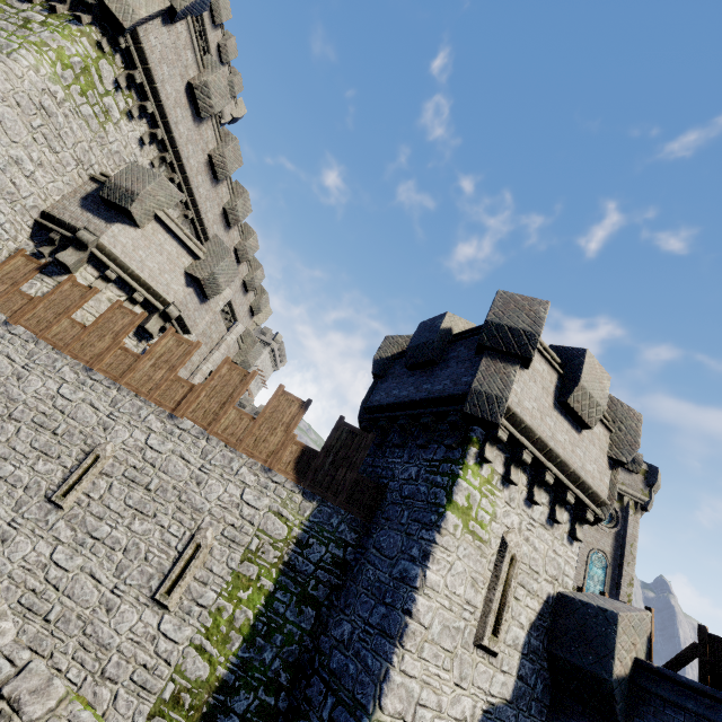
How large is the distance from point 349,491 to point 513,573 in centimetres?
423

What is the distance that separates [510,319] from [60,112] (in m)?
15.2

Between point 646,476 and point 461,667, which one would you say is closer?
point 461,667

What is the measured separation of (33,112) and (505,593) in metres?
18.4

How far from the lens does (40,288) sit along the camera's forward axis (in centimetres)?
1152

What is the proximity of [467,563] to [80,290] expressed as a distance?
1354 cm

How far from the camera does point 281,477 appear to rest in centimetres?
954

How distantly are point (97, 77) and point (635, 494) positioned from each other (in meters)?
41.6

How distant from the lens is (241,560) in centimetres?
859

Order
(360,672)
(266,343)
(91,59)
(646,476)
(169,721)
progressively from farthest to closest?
1. (266,343)
2. (646,476)
3. (91,59)
4. (169,721)
5. (360,672)

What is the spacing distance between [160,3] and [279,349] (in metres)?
61.5

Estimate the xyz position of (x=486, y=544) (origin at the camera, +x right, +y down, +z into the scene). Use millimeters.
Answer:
(2787, 4062, 8000)

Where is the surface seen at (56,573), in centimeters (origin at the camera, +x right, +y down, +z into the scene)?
(-682, 477, 809)

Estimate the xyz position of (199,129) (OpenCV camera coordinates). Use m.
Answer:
(-7.24, -10.37, 16.14)

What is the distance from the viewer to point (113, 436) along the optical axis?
9586mm

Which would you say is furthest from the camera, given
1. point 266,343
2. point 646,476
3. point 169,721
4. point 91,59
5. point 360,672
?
point 266,343

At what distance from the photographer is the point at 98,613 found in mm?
7848

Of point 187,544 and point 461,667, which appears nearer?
point 461,667

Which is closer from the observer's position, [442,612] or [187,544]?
[442,612]

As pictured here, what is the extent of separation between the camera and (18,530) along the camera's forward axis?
8.39 metres

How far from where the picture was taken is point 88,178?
13180 mm

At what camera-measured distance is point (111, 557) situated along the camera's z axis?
27.3 feet

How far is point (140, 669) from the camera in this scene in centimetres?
749
